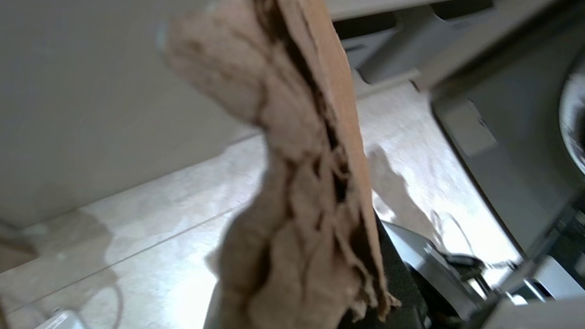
measured depth of the spot at <452, 245> = 96.4 cm
line length the spot at <37, 307> to the spot at <569, 235> = 85.2 cm
camera-to-spot at <141, 266> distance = 65.1 cm
